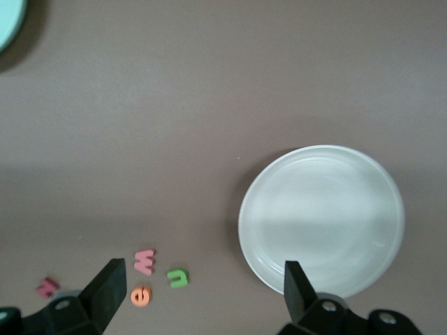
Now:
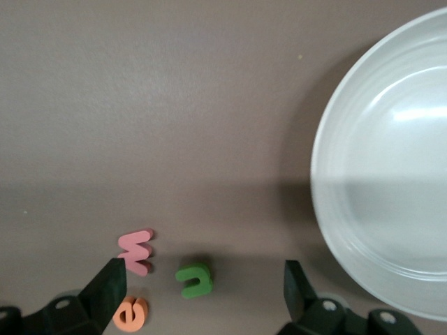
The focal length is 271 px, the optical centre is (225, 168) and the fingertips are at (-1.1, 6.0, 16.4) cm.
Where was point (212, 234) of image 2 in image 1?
[188, 252]
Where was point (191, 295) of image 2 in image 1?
[176, 286]
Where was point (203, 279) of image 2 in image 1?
[183, 277]
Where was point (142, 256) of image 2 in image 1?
[148, 264]
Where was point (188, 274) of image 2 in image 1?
[174, 274]
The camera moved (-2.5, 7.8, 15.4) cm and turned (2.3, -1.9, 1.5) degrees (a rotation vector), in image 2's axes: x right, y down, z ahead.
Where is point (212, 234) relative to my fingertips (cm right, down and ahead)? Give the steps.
Match in image 1: (188, 252)
Lens distortion: small
With the camera's turn undone = (188, 252) rotated by (-2.3, 1.9, -1.5) degrees = (199, 265)
Disparity in y = 265 - 234 = 31 px
Pixels from centre = 265 - 168 = 97 px
Depth = (focal length * move down - pixels from centre * move ahead) / disparity = (271 * 7.8 - 97 * 15.4) / 31 = (2113.8 - 1493.8) / 31 = 620 / 31 = 20.0 cm
Right of the camera = (x - centre x) * depth / focal length = (212 - 225) * 20.0 / 271 = -1.0 cm
Down from the camera = (y - centre y) * depth / focal length = (234 - 168) * 20.0 / 271 = 4.9 cm
From the fingertips = (right, down, depth) - fingertips = (-1.0, 4.9, 20.0) - (-1.1, 6.0, 16.4) = (0.1, -1.1, 3.6) cm
Would the fingertips close on that exact spot? no
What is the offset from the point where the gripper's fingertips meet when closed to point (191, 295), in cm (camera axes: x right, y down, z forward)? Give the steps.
Match in image 1: (176, 286)
Lens distortion: small
With the camera's turn undone = (176, 286) rotated by (-2.3, 1.9, -1.5) degrees = (188, 300)
Disparity in y = 300 - 295 = 5 px, too small to triangulate
Estimated depth ≈ 20.4 cm
Right of the camera = (x - centre x) * depth / focal length = (191 - 225) * 20.4 / 271 = -2.6 cm
Down from the camera = (y - centre y) * depth / focal length = (295 - 168) * 20.4 / 271 = 9.6 cm
From the fingertips = (right, down, depth) - fingertips = (-2.6, 9.6, 20.4) - (-1.1, 6.0, 16.4) = (-1.5, 3.6, 4.0) cm
Would the fingertips close on that exact spot? no
